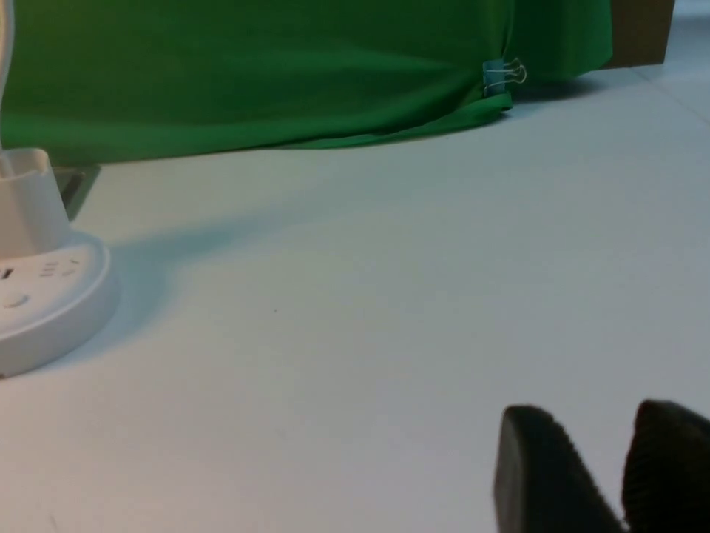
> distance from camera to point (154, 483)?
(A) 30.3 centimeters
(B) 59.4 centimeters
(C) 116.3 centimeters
A
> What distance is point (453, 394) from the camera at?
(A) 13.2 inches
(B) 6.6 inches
A
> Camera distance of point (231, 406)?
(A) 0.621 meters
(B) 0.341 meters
B
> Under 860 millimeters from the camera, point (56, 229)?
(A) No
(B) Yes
B
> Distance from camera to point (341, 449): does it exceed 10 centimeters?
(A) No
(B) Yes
B
